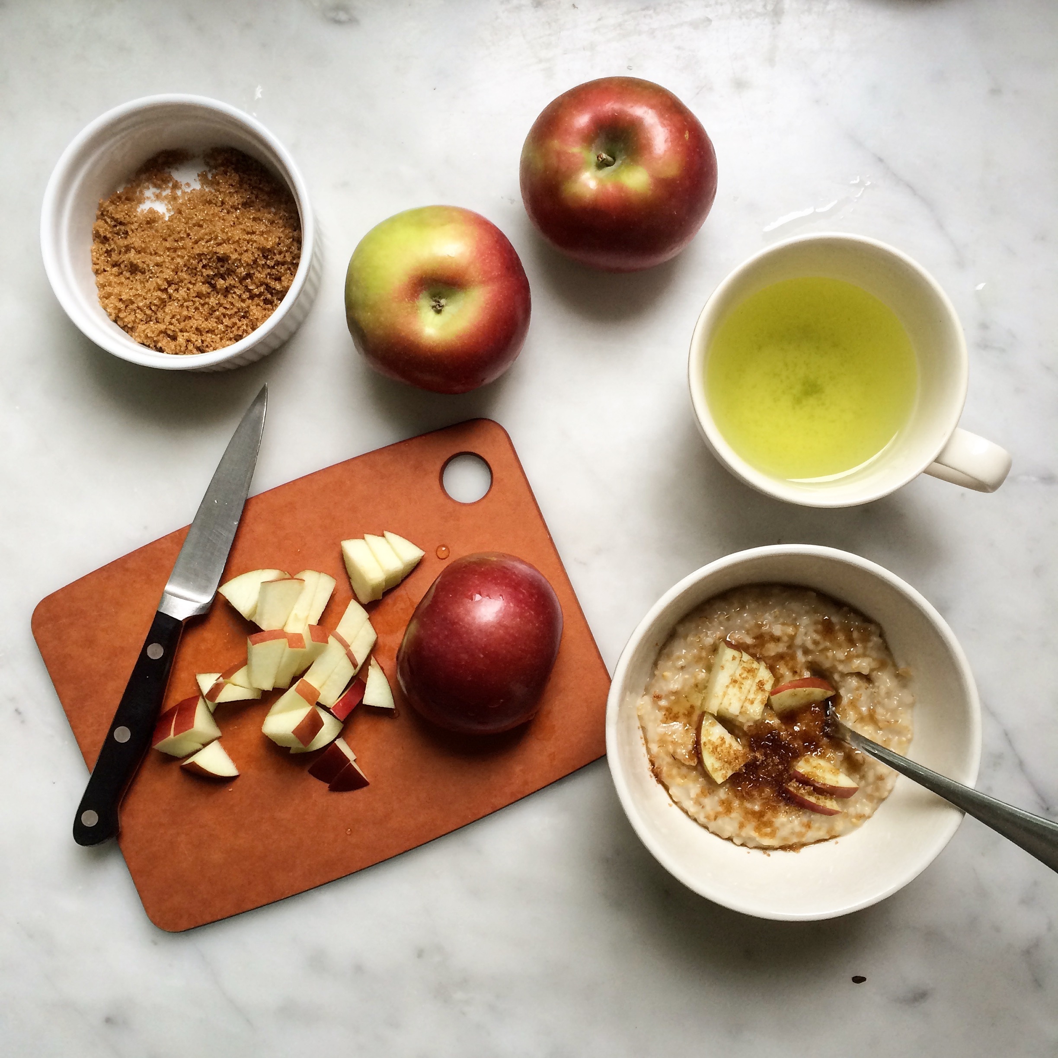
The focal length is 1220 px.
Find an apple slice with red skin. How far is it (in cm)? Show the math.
Location: (720, 749)
Opposite edges: (703, 713), (731, 775)
Span in pixels = sqrt((731 - 703)^2 + (775 - 713)^2) = 68 px
Real span ≈ 2.5 cm
Depth = focal length * real span / span in pixels = 1220 * 2.5 / 68 = 44.9 cm
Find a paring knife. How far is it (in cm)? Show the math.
Location: (168, 628)
Opposite edges: (83, 843), (266, 386)
Span in pixels = sqrt((266 - 83)^2 + (843 - 386)^2) = 492 px
Real span ≈ 19.3 cm
Depth = focal length * real span / span in pixels = 1220 * 19.3 / 492 = 47.9 cm
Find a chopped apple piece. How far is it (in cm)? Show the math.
Location: (720, 676)
Opposite edges: (707, 712), (731, 647)
Span in pixels = sqrt((731 - 707)^2 + (712 - 647)^2) = 69 px
Real span ≈ 2.6 cm
Depth = focal length * real span / span in pixels = 1220 * 2.6 / 69 = 46.0 cm
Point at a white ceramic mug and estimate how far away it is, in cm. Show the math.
Location: (932, 358)
Opposite edges: (745, 263), (992, 491)
Span in pixels = sqrt((992 - 745)^2 + (491 - 263)^2) = 336 px
Real span ≈ 12.2 cm
Depth = focal length * real span / span in pixels = 1220 * 12.2 / 336 = 44.3 cm
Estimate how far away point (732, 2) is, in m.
0.49
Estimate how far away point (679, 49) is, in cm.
49.4
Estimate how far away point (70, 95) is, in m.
0.50
